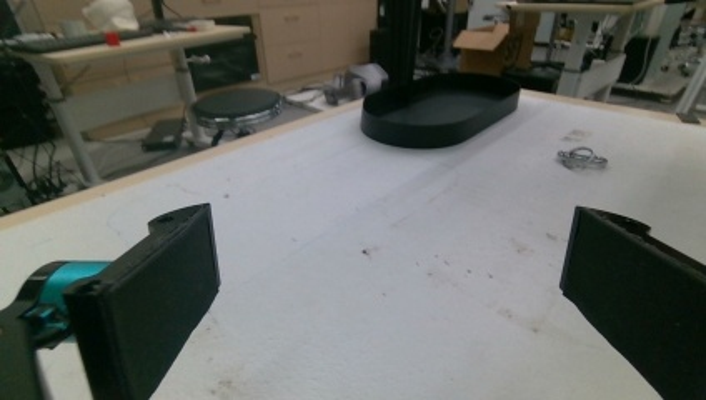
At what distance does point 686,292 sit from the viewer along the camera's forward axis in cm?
6.1

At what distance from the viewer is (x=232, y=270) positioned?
0.845 ft

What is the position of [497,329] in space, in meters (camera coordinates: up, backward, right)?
(-0.075, -0.210, 0.084)

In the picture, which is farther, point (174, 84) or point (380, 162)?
point (174, 84)

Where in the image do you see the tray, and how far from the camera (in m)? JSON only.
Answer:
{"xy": [442, 107], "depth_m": 0.559}

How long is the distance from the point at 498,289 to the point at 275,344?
0.145 metres

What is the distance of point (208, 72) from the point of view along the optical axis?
8.218 feet

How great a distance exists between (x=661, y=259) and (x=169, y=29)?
5.926 feet

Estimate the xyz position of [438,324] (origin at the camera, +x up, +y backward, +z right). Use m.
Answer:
(-0.073, -0.213, 0.051)

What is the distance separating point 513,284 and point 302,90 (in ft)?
9.390

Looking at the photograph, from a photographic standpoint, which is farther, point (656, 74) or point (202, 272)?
point (656, 74)

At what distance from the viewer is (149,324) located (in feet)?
0.207

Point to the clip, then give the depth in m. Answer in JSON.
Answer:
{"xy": [581, 155], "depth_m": 0.391}

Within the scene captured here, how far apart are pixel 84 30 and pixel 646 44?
3407mm

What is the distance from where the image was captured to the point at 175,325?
2.83 inches

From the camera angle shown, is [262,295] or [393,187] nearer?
[262,295]

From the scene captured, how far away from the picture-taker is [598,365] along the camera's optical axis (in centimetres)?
18.9

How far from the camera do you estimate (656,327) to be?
0.066 m

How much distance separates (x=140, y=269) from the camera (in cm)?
6.2
